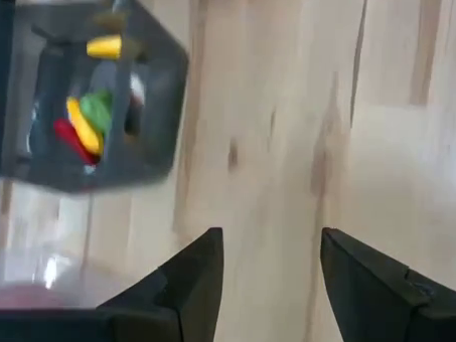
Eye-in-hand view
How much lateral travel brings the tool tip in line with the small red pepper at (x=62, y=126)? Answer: Left 0.175 m
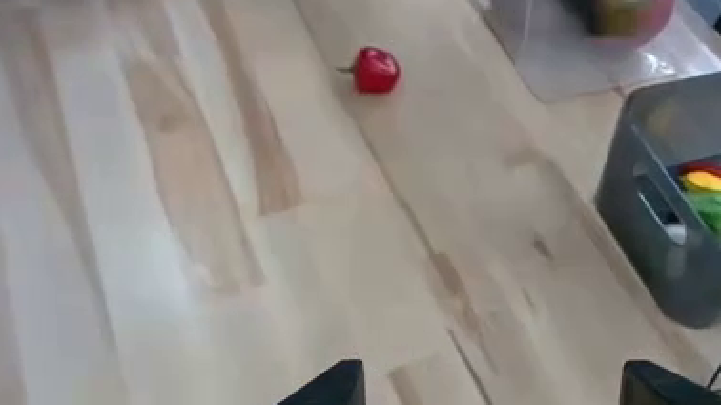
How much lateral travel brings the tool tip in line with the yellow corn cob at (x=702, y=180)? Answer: Right 0.165 m
